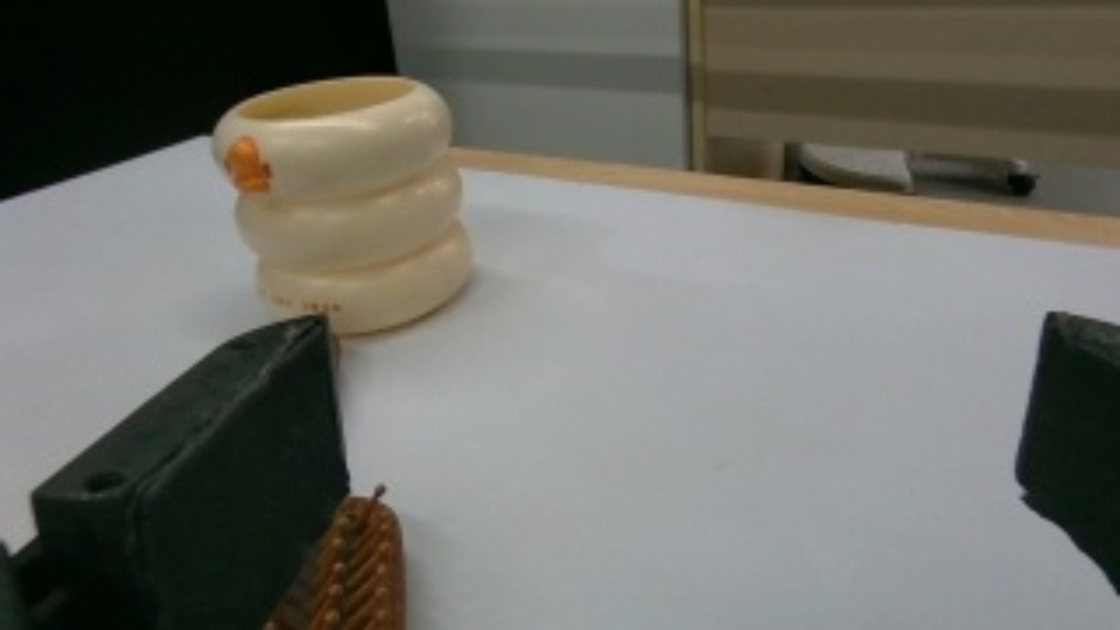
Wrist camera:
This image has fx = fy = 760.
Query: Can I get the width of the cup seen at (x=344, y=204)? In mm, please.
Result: ~96 mm
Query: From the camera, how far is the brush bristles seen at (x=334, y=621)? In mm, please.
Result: ~179 mm
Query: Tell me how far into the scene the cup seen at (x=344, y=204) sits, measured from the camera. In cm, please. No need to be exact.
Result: ~32 cm
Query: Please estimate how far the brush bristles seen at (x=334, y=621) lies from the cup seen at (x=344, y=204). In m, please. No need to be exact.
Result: ~0.18 m
